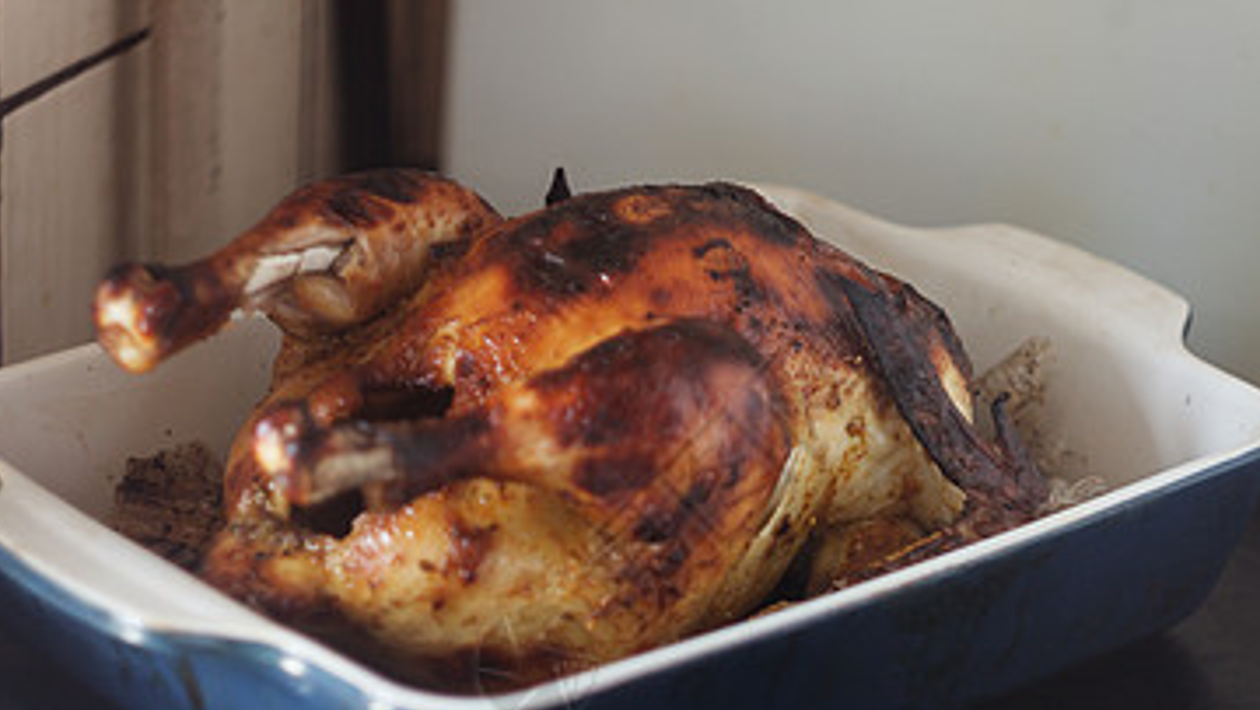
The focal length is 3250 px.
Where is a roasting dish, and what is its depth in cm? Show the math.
Location: (666, 694)
Endpoints: (36, 641), (1254, 494)
Size in the image = √((1254 − 36)² + (641 − 494)²) = 1227 px
True size ≈ 33.0 cm
Depth = focal length × true size ÷ size in the image = 3250 × 33.0 ÷ 1227 = 87.4 cm
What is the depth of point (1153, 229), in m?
1.229
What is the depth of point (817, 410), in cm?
94.0
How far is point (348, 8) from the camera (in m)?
1.251
